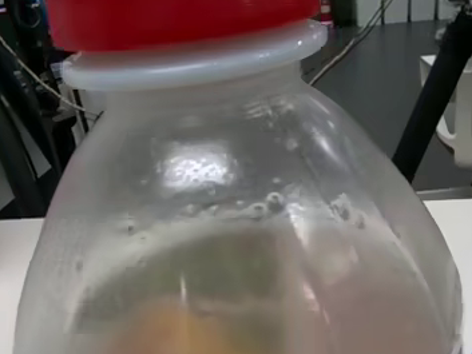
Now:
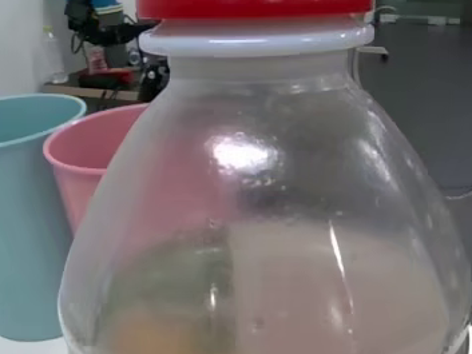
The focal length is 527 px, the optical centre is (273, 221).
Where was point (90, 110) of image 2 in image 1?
out of view
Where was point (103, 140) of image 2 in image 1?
out of view
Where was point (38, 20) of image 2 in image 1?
out of view
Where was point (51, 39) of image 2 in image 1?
out of view
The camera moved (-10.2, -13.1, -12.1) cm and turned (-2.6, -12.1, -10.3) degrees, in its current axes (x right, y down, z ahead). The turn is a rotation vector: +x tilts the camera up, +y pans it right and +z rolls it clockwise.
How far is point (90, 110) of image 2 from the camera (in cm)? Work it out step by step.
Match in image 1: out of view, so can't triangulate
Estimated depth ≈ 211.5 cm
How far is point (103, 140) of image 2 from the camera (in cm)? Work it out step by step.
Match in image 1: out of view, so can't triangulate
Estimated depth ≈ 51.1 cm
